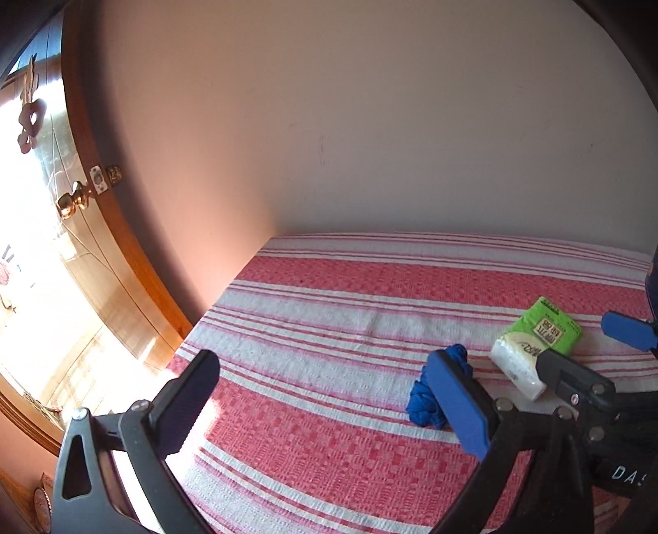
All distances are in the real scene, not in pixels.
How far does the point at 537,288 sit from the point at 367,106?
26.3cm

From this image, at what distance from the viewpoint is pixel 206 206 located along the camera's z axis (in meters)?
0.412

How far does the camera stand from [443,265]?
23.5 cm

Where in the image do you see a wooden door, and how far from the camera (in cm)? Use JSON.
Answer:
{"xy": [123, 288], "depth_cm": 44.9}

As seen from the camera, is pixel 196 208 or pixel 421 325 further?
pixel 196 208

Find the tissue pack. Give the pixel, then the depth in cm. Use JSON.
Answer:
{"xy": [535, 343], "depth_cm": 11.3}

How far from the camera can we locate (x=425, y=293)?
21.1cm

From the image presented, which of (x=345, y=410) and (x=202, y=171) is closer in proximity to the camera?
(x=345, y=410)

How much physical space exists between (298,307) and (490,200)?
0.255 meters

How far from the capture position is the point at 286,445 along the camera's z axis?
13.4 cm

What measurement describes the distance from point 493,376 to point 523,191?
0.227 meters

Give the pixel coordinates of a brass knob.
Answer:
[70,203]

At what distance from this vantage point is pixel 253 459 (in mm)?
128

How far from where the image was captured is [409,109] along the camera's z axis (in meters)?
0.219

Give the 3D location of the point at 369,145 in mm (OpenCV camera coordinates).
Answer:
(54, -160, 263)

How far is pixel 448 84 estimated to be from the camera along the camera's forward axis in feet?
0.595

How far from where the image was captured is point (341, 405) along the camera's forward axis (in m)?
0.150

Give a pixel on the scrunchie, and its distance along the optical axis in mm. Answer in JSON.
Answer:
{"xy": [422, 397], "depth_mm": 119}

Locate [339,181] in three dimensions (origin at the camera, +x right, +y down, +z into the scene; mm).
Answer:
(21, -129, 307)

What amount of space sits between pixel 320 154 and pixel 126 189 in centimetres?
52.0
